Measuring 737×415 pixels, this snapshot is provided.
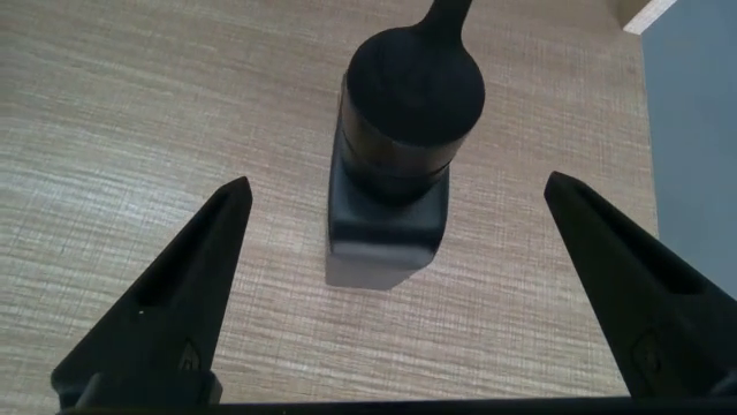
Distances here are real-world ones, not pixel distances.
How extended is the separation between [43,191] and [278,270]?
0.125m

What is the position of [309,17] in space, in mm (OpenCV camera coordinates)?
(-38, -120, 237)

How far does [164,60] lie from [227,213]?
0.545 ft

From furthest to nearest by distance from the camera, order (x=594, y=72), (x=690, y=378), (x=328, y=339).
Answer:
(x=594, y=72)
(x=328, y=339)
(x=690, y=378)

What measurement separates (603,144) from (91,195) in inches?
11.76

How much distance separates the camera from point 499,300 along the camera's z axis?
0.198 meters

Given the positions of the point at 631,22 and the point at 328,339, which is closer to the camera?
the point at 328,339

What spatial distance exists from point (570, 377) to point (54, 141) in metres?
0.296

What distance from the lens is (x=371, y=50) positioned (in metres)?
0.080

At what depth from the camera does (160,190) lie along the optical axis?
0.192 metres

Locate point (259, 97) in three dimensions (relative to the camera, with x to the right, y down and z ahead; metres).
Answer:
(-0.063, -0.063, 0.215)

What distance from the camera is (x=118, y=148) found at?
0.196 meters

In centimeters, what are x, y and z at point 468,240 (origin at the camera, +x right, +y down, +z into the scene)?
(5.5, 1.9, 20.5)

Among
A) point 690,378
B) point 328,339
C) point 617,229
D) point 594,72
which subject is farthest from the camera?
point 594,72

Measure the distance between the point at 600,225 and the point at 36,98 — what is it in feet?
0.878

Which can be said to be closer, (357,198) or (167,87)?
(357,198)

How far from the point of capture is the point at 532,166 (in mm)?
225

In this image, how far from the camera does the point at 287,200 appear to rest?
199mm

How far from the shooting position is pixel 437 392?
0.593 feet

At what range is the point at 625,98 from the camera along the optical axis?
9.98 inches

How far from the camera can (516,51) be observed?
0.252m

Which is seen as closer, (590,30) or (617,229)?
(617,229)

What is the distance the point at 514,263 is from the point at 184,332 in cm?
17.6
